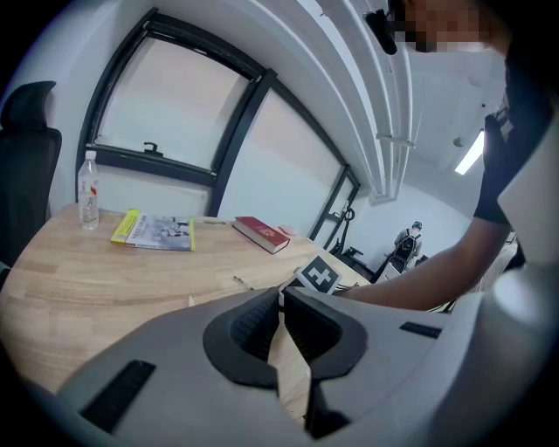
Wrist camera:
Q1. Depth of point column 379, row 252 from the viewer?
(1) 531 cm
(2) 286 cm
(3) 83 cm
(4) 154 cm
A1. (2) 286 cm

Q2. Could you estimate how far point column 244, row 238 is from the camera?
(1) 39 cm
(2) 61 cm
(3) 24 cm
(4) 97 cm
A2. (2) 61 cm

Q3. How far are point column 333, row 202 and point column 296, row 129 from each other?
(1) 615 cm
(2) 288 cm
(3) 135 cm
A3. (3) 135 cm

Q4. What's the distance from my viewpoint to point column 262, row 204?
(1) 39 cm
(2) 239 cm
(3) 71 cm
(4) 130 cm
A4. (4) 130 cm

Q5. How do point column 296, row 129 and point column 349, row 169 compare, which is closer to the camera?
(1) point column 296, row 129
(2) point column 349, row 169
A5. (1) point column 296, row 129

Q6. What depth does the camera see point column 333, row 202 at?
(1) 299 cm
(2) 210 cm
(3) 424 cm
(4) 148 cm
A6. (2) 210 cm

Q7. Looking at this photo, what's the depth of point column 329, row 211?
(1) 133 cm
(2) 235 cm
(3) 417 cm
A7. (2) 235 cm

